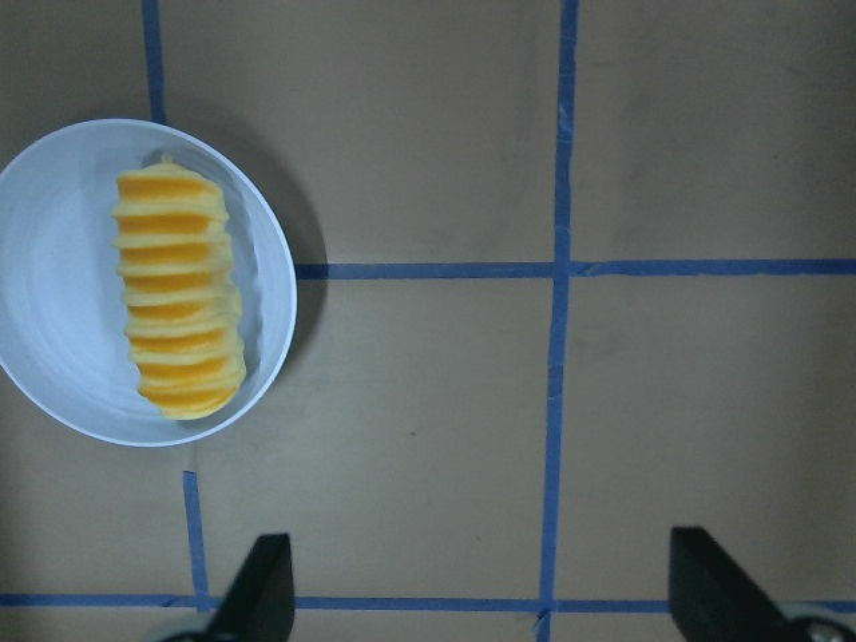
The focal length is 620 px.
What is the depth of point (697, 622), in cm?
13.0
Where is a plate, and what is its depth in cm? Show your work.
Location: (63, 313)
Opposite edges: (148, 122), (148, 446)
Size in pixels = 446 - 122 = 324 px
Actual size ≈ 19.9 cm
Distance = focal length × actual size / size in pixels = 620 × 19.9 / 324 = 38.1 cm
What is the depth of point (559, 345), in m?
0.40
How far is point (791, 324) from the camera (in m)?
0.39
